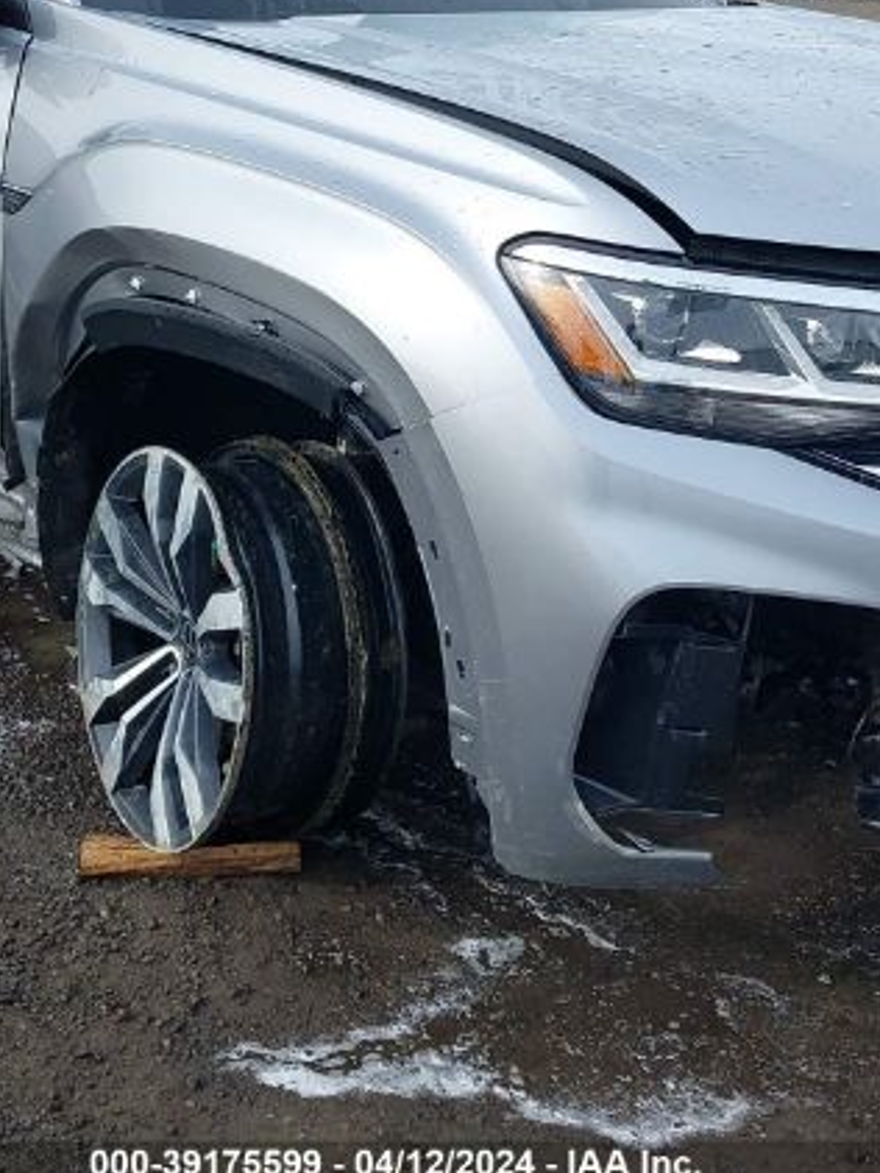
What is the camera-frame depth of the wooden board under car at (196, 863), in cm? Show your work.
Opposite edges: (76, 857), (301, 857)
Physical span across the line of sight ≈ 34.5 cm
Span in pixels = 301 - 76 = 225 px
Focal length ≈ 1900 px
Distance from the camera = focal length · physical span / span in pixels = 1900 · 34.5 / 225 = 291.3 cm
